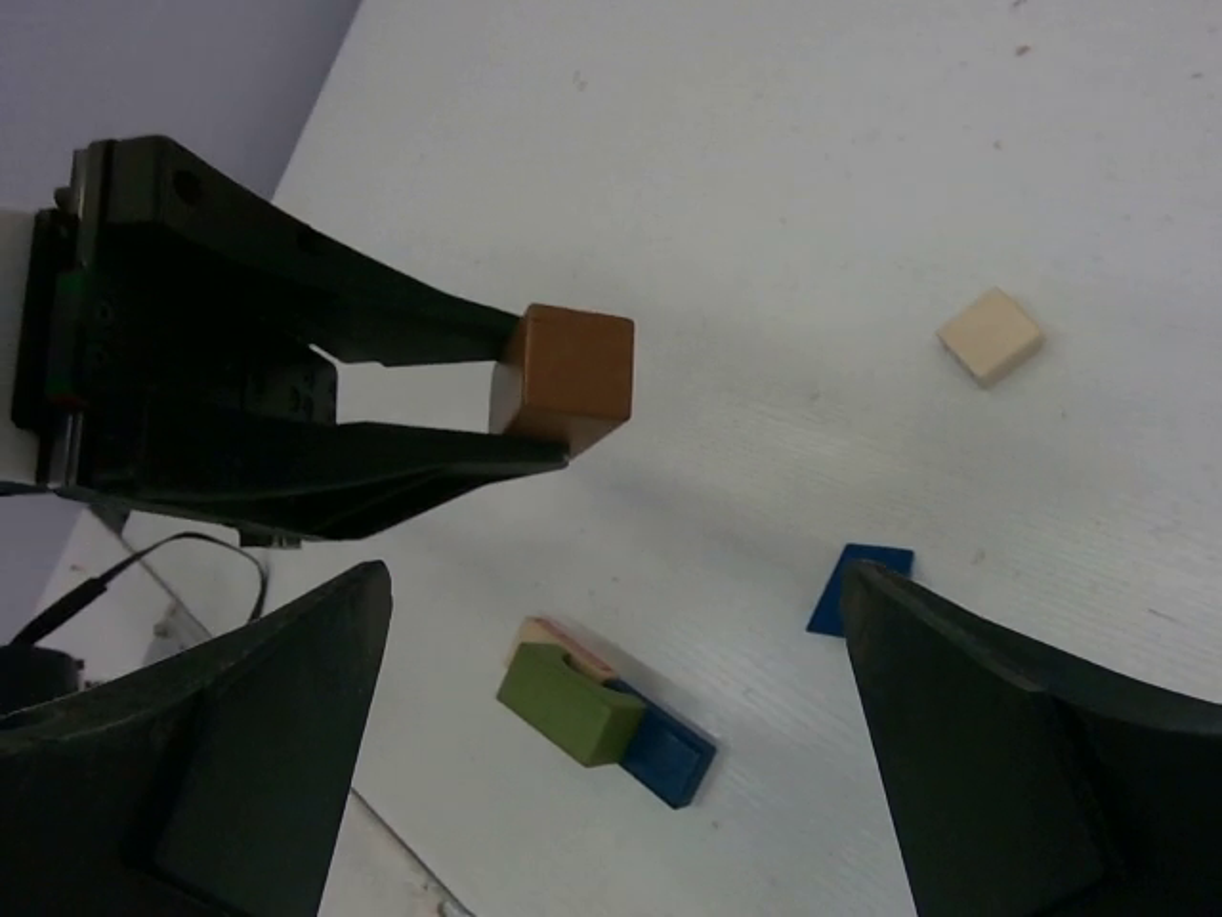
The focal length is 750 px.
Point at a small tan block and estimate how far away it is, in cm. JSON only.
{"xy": [990, 335], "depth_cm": 30.4}
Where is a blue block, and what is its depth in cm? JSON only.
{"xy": [669, 755], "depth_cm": 32.9}
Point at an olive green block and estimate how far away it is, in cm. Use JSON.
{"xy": [592, 721], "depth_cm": 31.9}
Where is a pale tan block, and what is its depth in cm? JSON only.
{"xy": [537, 629], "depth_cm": 38.3}
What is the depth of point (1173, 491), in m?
0.27
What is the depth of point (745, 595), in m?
0.34
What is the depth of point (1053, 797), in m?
0.08
